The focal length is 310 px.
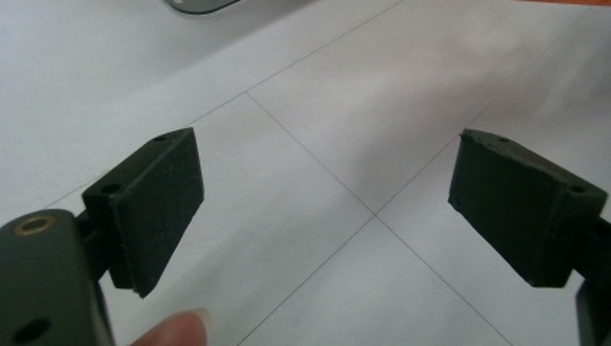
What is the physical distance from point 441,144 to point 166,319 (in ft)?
0.477

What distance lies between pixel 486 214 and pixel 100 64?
0.194 metres

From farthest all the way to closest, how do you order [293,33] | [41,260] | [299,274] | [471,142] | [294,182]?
[293,33], [294,182], [299,274], [471,142], [41,260]

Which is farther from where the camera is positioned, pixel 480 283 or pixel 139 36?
pixel 139 36

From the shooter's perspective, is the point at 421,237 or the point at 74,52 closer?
the point at 421,237

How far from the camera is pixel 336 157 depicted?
15.1 cm

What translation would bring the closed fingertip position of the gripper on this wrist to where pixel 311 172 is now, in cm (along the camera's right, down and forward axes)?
(-0.2, 0.4, 3.8)

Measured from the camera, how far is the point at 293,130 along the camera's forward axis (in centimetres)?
15.7

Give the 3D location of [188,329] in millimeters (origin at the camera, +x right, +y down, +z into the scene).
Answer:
(-42, 55, 110)

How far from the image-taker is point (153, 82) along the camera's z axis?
0.165m

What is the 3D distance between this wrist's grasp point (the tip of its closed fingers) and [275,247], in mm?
43

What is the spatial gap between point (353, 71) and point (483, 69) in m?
0.083

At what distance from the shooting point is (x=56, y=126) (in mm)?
147

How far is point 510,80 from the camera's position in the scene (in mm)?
190

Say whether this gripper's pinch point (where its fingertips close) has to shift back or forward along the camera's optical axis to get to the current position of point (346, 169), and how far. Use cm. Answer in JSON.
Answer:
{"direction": "forward", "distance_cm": 4.1}

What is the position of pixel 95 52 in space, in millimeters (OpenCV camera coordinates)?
(-117, -67, 173)

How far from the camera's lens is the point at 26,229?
0.062 meters

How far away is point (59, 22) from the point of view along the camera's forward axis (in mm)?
182

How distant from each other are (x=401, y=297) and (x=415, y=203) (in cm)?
4.2

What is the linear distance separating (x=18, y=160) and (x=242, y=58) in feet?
0.384

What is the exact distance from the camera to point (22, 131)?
144 mm

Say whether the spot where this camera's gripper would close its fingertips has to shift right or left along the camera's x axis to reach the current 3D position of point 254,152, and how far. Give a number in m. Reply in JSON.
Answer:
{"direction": "left", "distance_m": 0.029}

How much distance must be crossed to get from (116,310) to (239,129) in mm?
91

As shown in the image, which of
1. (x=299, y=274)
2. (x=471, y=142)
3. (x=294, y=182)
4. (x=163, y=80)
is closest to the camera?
(x=471, y=142)

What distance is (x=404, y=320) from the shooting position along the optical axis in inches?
4.59

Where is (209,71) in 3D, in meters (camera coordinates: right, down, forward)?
(-0.053, -0.056, 0.173)

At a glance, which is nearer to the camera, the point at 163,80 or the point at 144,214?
the point at 144,214
